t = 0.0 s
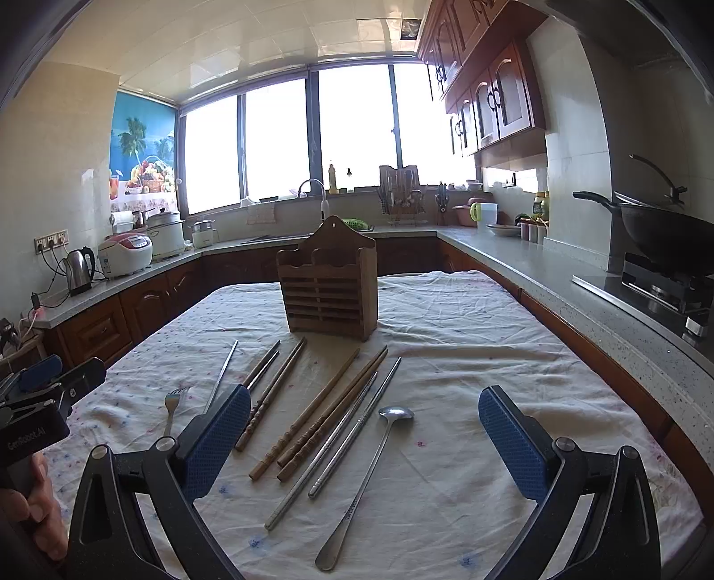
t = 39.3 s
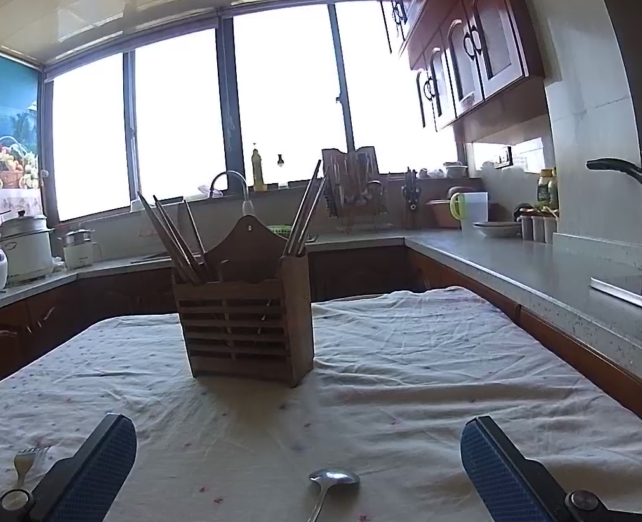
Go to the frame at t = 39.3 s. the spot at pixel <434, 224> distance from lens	177.3 cm.
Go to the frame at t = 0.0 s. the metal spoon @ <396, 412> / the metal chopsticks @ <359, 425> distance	3.6 cm.
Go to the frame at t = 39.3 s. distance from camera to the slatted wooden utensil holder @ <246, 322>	39.3 cm.
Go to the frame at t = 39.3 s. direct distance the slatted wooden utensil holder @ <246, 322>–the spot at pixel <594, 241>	73.5 cm.
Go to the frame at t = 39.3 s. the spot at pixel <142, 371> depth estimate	44.2 cm.
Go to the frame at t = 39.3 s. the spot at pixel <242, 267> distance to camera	42.1 cm.
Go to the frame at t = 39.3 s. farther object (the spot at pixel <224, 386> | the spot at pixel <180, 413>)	The spot at pixel <224, 386>.
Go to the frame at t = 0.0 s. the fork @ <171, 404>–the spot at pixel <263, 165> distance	210.8 cm.
